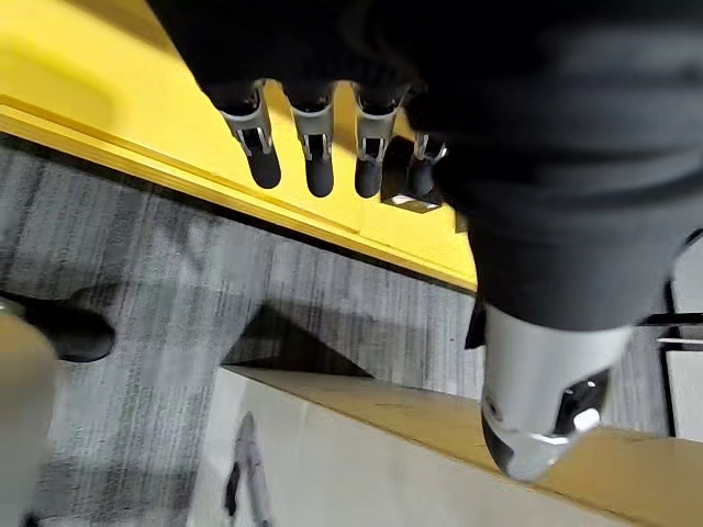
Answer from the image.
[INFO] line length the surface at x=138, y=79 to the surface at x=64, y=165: 22.8cm
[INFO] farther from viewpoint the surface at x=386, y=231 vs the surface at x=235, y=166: the surface at x=386, y=231
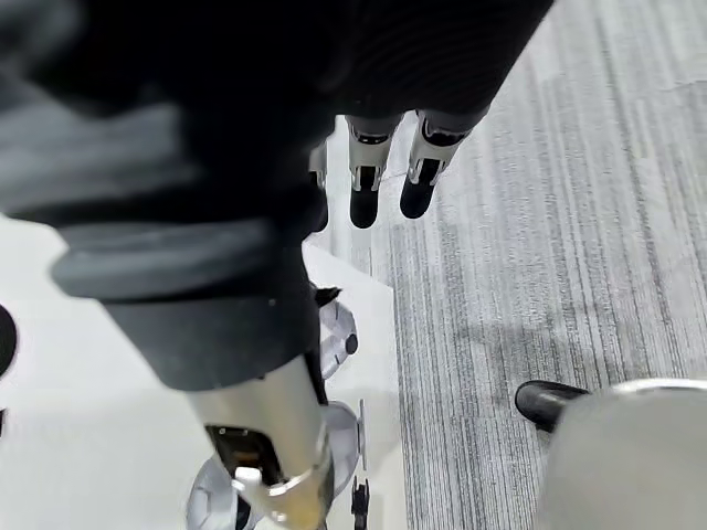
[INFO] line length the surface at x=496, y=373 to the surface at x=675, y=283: 26.6cm
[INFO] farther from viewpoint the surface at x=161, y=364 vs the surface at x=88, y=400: the surface at x=88, y=400
